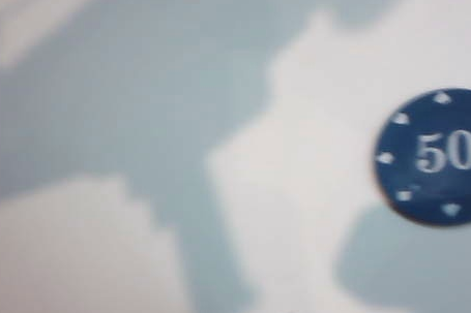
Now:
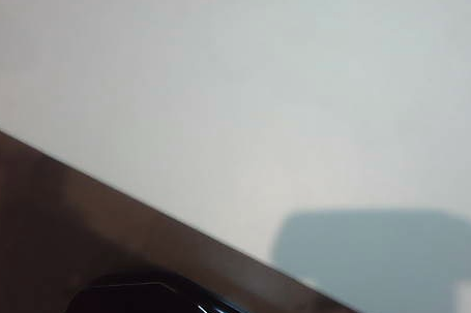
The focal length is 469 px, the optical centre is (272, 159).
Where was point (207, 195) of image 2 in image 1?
out of view
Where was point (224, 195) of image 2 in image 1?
out of view
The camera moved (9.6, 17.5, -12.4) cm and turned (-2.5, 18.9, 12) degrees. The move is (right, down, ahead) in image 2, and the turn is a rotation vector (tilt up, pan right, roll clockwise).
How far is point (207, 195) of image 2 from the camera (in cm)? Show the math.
Same point in image 1: out of view, so can't triangulate
Depth ≈ 21.0 cm
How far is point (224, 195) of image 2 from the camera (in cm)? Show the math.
Same point in image 1: out of view, so can't triangulate
Depth ≈ 20.9 cm
